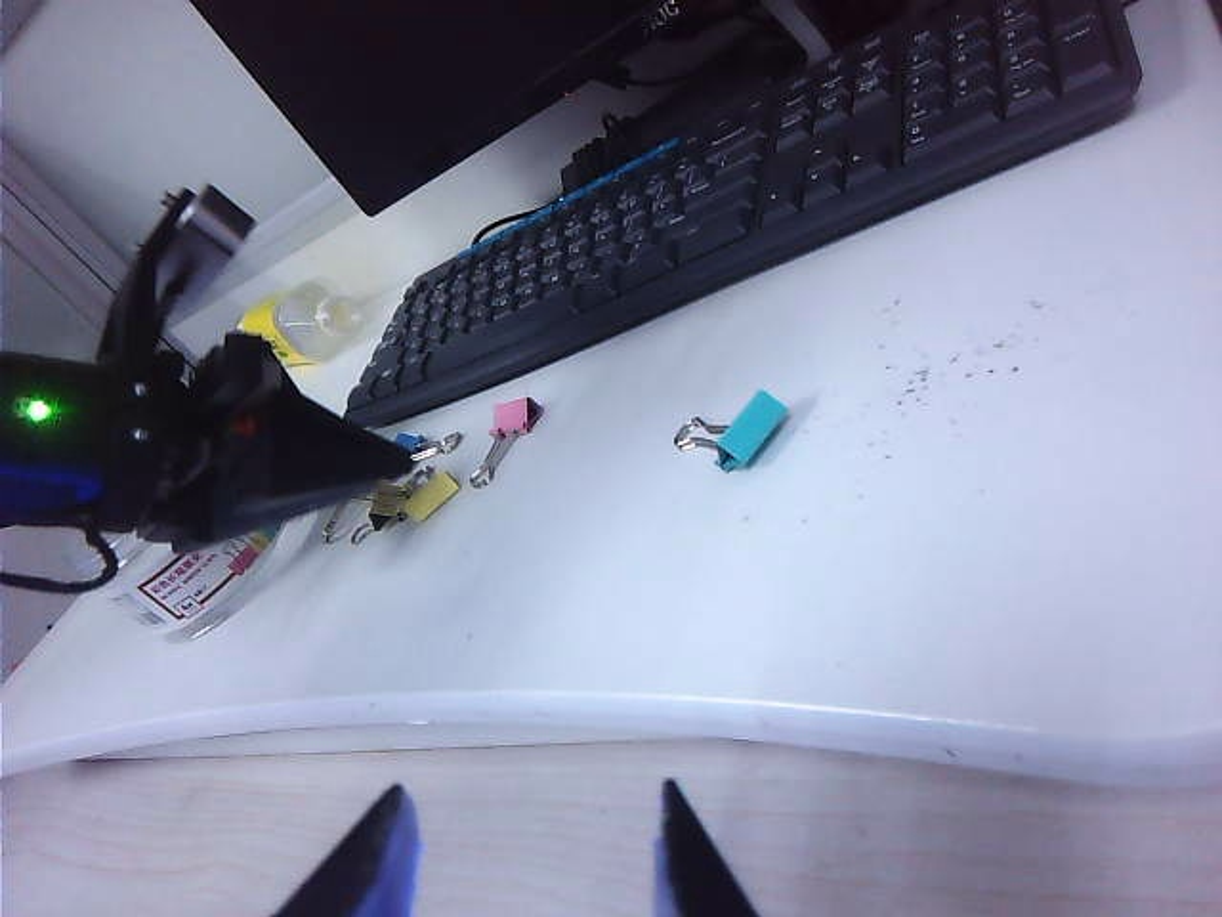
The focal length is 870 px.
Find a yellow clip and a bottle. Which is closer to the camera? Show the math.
Yellow clip: at (440, 488), depth ≈ 40.9 cm
Bottle: at (308, 323), depth ≈ 71.3 cm
Compare the depths: 40.9 < 71.3
Closer to the camera: yellow clip
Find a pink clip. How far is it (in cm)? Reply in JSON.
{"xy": [516, 415], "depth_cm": 40.9}
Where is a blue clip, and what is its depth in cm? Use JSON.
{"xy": [739, 440], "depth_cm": 28.3}
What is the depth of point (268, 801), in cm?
41.8
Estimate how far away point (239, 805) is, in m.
0.43
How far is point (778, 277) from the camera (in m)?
0.38
